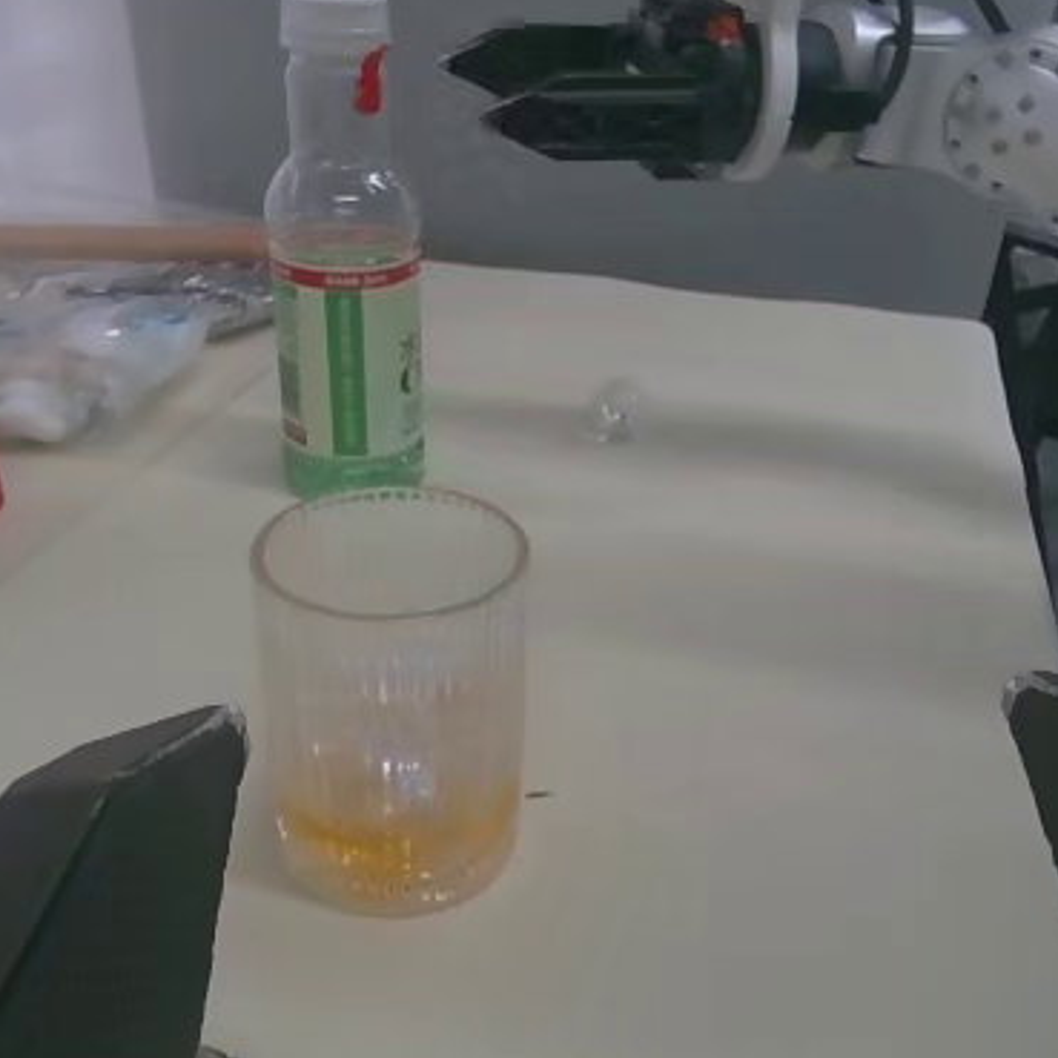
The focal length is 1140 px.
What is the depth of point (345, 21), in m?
0.399
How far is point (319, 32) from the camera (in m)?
0.402
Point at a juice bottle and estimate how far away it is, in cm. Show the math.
Pixel: (348, 253)
Edges: (268, 241), (417, 238)
Size in the image = sqrt((417 - 268)^2 + (241 - 238)^2) = 149 px
Real size ≈ 5.8 cm
Distance = focal length * real size / size in the image = 1140 * 5.8 / 149 = 44.4 cm
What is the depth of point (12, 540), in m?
0.454
